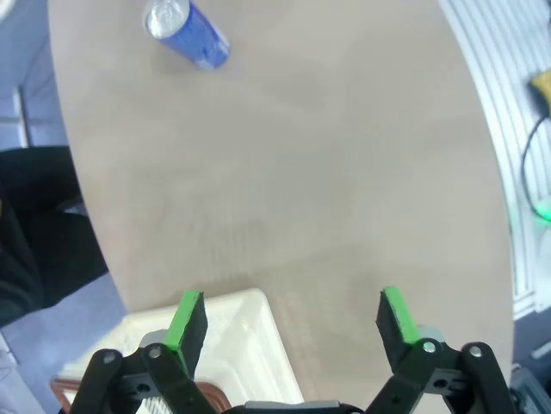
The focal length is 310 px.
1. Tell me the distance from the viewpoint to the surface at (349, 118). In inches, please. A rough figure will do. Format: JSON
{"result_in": 14}
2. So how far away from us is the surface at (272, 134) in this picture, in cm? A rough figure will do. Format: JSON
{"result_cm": 38}
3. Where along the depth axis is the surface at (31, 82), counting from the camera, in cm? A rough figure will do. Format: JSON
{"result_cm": 140}
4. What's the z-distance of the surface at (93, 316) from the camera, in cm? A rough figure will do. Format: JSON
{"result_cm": 159}
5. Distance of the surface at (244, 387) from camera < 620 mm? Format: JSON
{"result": true}
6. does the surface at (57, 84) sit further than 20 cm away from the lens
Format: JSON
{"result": true}
